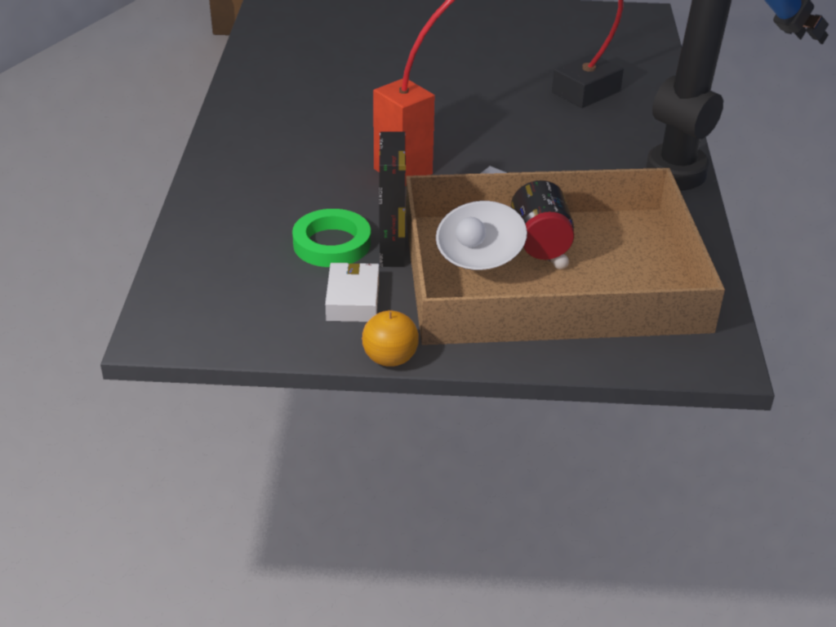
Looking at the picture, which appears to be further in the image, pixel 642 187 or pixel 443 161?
pixel 443 161

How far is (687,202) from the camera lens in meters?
1.856

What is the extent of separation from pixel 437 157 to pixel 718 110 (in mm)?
452

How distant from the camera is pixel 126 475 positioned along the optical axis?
100.50 inches

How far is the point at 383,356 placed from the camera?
4.950ft

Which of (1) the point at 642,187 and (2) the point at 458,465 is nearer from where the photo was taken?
(1) the point at 642,187

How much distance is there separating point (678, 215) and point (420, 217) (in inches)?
15.16

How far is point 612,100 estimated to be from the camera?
2.107 metres

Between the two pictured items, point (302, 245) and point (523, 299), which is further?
point (302, 245)

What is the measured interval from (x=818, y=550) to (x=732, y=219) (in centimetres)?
119.5

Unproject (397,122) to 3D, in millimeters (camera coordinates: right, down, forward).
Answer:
(-32, -293, 1809)

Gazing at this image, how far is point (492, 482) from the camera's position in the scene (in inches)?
100.56

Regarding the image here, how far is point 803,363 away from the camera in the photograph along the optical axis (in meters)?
2.870

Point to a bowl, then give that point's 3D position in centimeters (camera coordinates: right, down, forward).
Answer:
(495,242), at (11.0, -10.2, 168.1)

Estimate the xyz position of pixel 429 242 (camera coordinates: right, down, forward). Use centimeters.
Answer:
(1.8, -10.5, 175.5)

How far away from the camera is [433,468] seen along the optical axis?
2583mm

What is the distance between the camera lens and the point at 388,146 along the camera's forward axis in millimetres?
1640

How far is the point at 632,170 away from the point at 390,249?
395 millimetres
